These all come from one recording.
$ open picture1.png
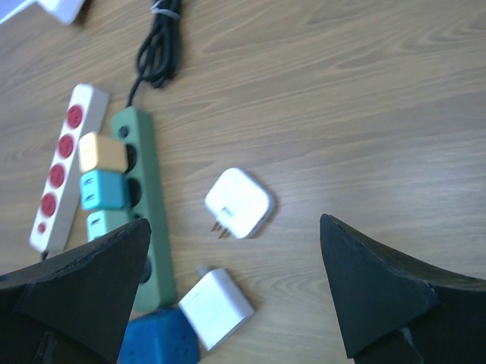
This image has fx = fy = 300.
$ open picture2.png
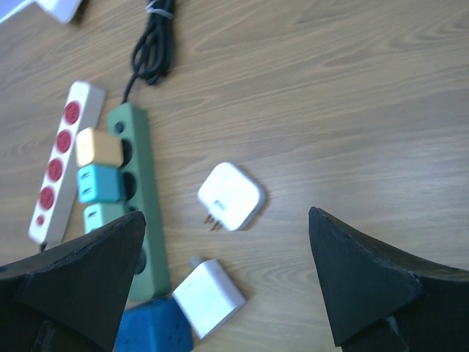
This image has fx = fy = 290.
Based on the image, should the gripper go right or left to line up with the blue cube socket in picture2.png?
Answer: left
